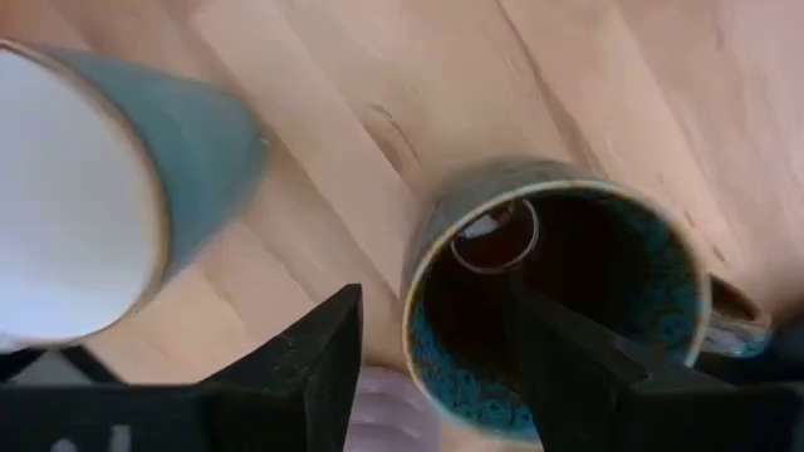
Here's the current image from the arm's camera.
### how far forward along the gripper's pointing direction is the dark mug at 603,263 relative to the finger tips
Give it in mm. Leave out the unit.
68

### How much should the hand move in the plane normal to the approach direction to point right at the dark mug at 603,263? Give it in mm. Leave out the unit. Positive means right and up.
(81, -22)

